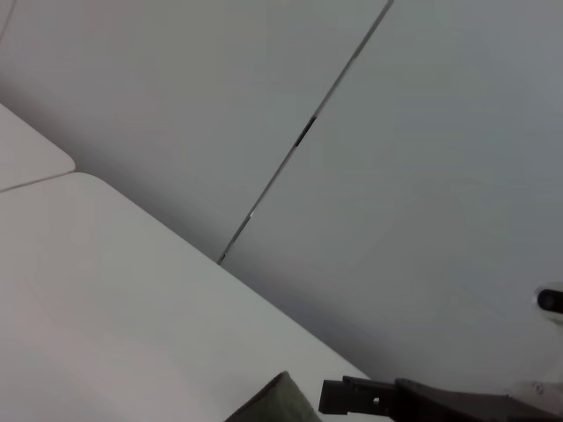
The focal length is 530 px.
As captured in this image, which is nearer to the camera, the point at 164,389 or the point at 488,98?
the point at 164,389

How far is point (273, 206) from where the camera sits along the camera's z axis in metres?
0.656

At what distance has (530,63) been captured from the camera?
540mm

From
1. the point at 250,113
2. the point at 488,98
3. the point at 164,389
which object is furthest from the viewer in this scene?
the point at 250,113

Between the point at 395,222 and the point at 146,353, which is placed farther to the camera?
the point at 395,222

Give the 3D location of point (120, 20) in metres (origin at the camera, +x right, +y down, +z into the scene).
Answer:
(-0.185, -0.231, 0.642)

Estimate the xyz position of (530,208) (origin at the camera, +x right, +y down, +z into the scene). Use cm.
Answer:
(27.2, -0.6, 57.9)

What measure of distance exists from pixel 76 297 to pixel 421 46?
1.374 ft

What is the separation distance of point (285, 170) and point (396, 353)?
267mm

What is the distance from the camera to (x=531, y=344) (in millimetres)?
620

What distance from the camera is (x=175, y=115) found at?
65.8 centimetres

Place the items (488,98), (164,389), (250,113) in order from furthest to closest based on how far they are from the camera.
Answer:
(250,113) → (488,98) → (164,389)

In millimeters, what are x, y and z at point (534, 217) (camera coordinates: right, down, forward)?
(277, 3, 580)

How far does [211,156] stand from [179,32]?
0.148 metres

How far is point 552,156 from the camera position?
558 mm

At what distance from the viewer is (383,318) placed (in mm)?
661

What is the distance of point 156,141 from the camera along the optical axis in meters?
0.674

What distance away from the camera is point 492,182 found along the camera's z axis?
1.906 feet

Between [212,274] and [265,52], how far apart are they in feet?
0.854

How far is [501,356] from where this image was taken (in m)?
0.634

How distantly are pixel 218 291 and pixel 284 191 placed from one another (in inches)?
5.72

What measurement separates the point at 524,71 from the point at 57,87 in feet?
1.795

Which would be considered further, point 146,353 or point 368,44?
point 368,44
